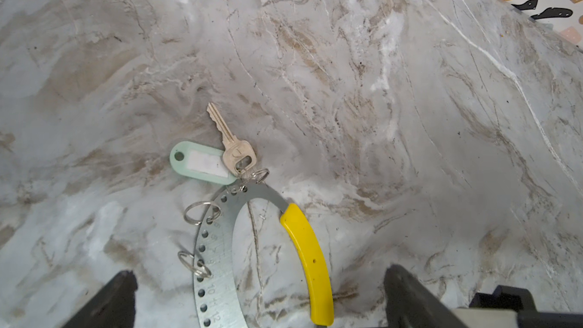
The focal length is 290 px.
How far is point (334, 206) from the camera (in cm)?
23.3
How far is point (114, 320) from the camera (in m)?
0.08
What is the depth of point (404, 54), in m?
0.31
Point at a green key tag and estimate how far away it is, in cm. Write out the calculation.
Pixel: (196, 161)
Opposite edges: (169, 154), (227, 168)
Size in the image = sqrt((227 - 169)**2 + (168 - 154)**2) = 60 px
Actual size ~ 4.0 cm
Distance = focal length * actual size / size in the image = 290 * 4.0 / 60 = 19.3 cm
